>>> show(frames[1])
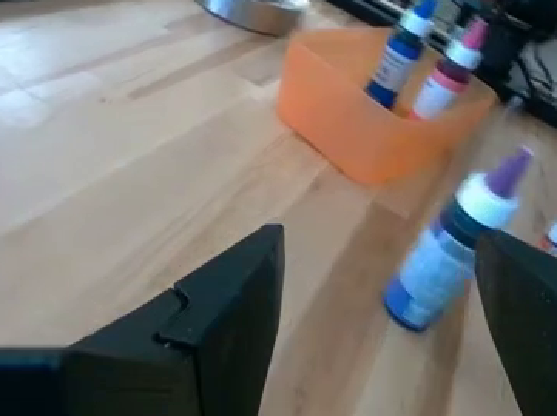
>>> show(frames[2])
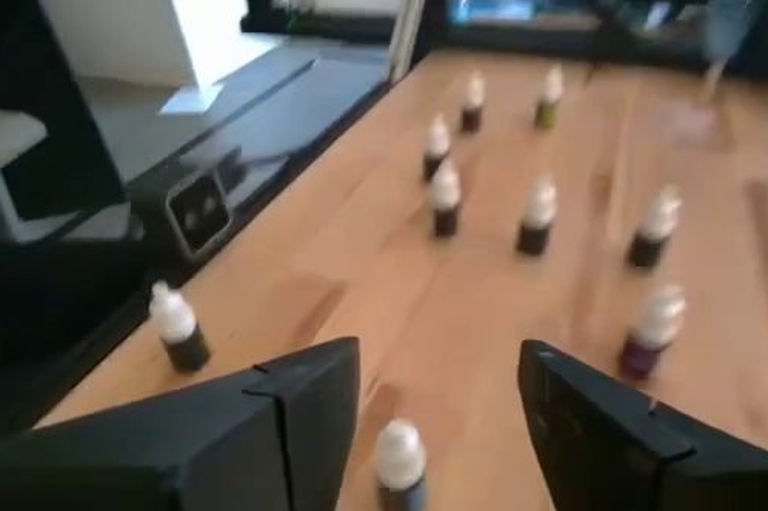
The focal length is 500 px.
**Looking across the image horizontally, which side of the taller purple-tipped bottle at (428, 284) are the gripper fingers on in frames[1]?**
Left.

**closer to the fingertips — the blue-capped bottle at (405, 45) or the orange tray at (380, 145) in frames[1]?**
The orange tray.

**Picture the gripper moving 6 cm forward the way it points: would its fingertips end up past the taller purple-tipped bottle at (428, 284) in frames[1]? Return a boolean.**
False

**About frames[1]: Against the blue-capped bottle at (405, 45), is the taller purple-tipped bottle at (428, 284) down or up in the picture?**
Down.

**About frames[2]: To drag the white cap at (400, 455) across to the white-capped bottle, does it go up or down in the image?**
Up.

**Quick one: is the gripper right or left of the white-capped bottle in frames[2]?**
Right.

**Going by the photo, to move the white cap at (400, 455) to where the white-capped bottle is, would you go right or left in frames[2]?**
Left.

